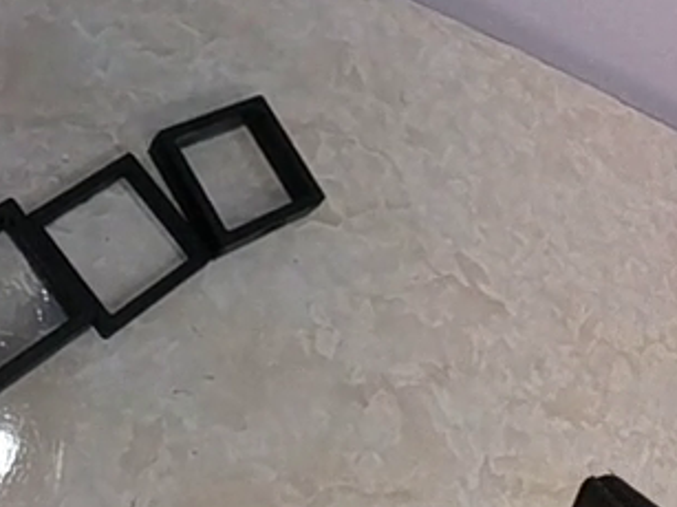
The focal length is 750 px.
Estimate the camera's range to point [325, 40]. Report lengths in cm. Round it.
About 48 cm.
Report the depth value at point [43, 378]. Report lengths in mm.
It's about 328 mm away.
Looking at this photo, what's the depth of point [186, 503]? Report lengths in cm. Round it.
34 cm from the camera.
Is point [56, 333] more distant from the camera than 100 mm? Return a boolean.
true
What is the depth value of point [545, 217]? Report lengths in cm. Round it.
Its depth is about 51 cm.
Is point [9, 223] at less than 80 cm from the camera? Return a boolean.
true
